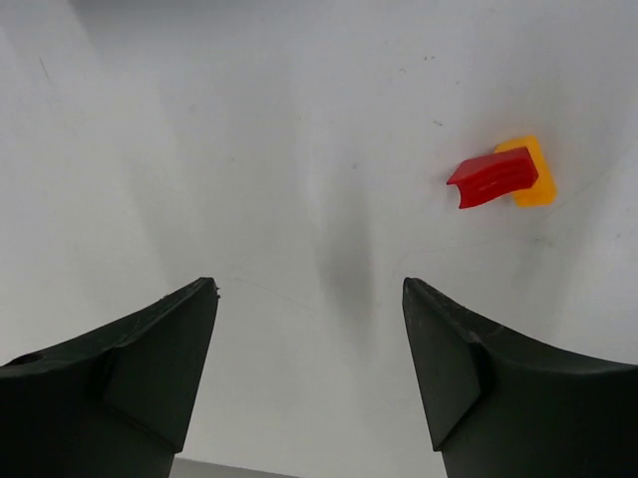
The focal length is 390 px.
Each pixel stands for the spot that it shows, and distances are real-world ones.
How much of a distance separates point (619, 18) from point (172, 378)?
0.666ft

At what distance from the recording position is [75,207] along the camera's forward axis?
265mm

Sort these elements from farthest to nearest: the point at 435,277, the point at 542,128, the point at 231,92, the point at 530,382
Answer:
the point at 435,277
the point at 231,92
the point at 542,128
the point at 530,382

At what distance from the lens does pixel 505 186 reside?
173mm

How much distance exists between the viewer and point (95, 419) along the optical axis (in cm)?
7.2

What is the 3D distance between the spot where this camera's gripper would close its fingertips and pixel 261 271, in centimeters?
11.4

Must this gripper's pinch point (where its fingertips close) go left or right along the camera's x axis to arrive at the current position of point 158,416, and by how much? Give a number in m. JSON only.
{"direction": "left", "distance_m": 0.036}

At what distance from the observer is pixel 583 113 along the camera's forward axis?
168 millimetres

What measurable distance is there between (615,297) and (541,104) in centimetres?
11.9

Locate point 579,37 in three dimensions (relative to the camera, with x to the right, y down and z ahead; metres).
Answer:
(0.103, -0.083, 0.154)

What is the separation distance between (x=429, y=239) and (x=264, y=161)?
0.10 meters

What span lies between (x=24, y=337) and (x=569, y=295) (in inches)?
18.05

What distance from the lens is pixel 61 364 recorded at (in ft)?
0.23

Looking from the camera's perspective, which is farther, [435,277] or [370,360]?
[370,360]

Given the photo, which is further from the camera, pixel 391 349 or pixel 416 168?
pixel 391 349

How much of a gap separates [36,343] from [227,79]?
1.119ft

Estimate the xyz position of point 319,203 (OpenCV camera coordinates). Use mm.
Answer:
(-1, -23, 221)

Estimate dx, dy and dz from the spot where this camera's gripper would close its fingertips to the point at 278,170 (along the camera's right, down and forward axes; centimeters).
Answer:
(-1.8, -5.7, 6.6)

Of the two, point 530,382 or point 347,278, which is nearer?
point 530,382

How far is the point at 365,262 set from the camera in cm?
23.6

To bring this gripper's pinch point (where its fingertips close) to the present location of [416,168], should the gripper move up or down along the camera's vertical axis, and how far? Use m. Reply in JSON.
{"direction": "up", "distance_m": 0.055}

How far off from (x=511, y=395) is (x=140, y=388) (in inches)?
3.09

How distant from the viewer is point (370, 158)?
20.1 centimetres

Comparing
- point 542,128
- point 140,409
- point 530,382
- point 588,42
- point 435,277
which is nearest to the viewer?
point 530,382

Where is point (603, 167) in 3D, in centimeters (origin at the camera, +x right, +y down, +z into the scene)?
(13.0, -3.5, 17.8)

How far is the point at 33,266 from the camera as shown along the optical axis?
0.31 meters

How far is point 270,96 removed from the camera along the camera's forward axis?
7.65 inches
